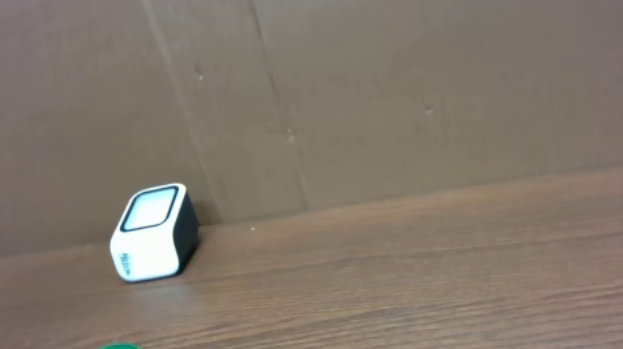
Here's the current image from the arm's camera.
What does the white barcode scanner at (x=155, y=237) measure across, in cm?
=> 11.6 centimetres
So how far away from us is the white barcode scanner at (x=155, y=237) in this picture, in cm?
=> 55.0 centimetres
